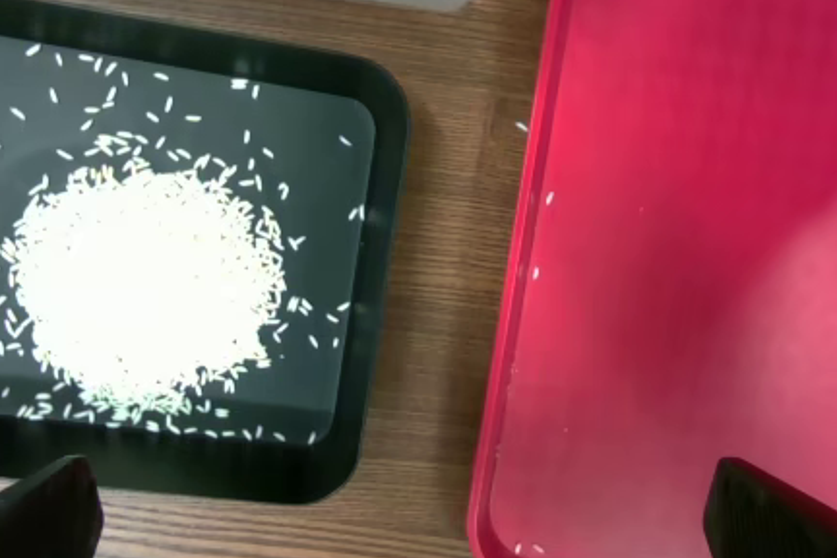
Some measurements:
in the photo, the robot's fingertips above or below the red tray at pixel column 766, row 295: below
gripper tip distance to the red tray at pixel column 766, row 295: 298 mm
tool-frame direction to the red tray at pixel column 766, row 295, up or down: down
